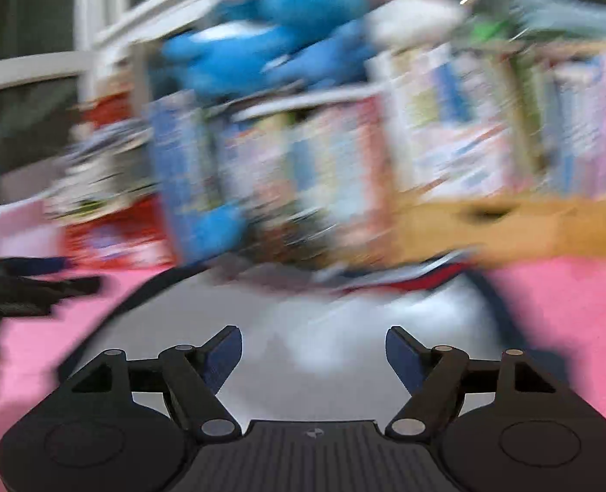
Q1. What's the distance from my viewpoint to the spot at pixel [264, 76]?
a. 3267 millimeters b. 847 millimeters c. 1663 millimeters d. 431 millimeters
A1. d.

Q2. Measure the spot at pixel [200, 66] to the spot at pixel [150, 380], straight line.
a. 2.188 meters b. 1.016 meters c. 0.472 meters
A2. c.

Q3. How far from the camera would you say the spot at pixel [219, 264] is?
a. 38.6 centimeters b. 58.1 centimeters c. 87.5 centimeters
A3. a.

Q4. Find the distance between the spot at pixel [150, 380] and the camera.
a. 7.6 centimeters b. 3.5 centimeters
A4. a.

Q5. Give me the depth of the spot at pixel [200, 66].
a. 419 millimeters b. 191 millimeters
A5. a.

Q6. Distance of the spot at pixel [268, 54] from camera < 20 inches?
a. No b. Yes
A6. b.

